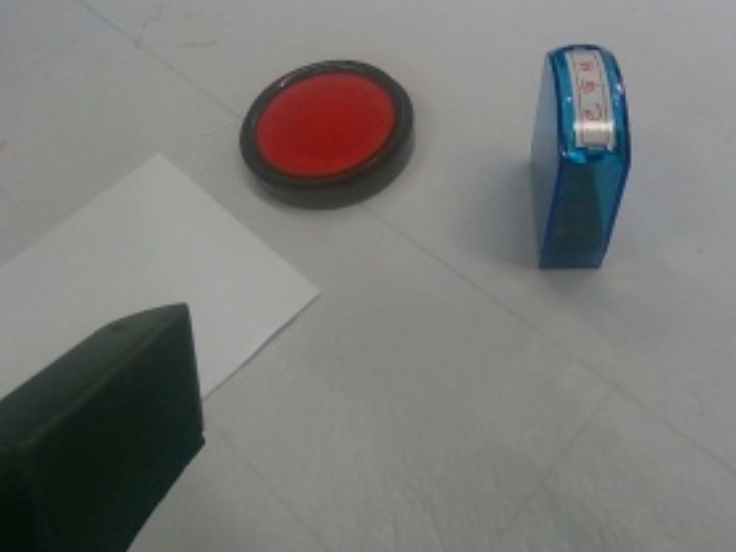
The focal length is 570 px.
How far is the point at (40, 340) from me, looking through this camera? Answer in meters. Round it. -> ~0.22 m.
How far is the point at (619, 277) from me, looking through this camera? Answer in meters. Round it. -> ~0.19 m.
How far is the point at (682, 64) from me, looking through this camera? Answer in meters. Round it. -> ~0.23 m.
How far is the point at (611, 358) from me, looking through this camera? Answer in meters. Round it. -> ~0.17 m.
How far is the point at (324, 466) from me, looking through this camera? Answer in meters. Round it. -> ~0.17 m.
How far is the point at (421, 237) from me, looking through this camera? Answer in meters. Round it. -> ~0.21 m.
